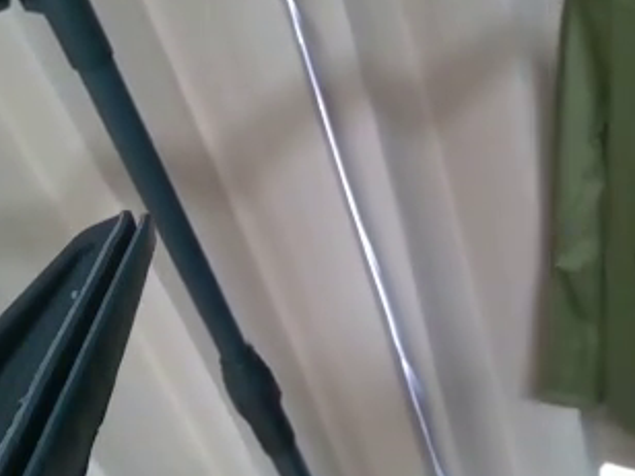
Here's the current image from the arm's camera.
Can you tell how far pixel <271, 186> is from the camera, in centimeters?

The depth is 57.8 centimeters.

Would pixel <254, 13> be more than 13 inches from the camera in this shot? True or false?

True.

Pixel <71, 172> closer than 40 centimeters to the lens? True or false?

False.

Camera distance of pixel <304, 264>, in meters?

It's about 0.622 meters away.

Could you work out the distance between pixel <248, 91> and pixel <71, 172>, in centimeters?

About 15.3 centimeters, straight-line.

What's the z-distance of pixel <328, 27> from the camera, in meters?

Roughly 0.521 meters.

